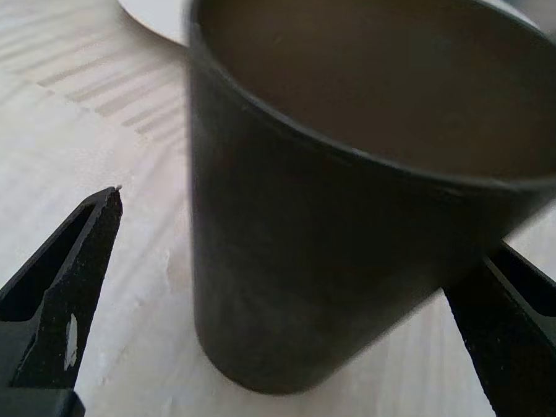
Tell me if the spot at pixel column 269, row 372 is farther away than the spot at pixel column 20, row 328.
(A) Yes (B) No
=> A
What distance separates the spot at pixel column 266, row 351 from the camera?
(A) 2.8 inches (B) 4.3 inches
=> B
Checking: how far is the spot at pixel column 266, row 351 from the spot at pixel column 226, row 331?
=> 0.5 inches
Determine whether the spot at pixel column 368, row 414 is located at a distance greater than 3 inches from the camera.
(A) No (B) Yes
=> B
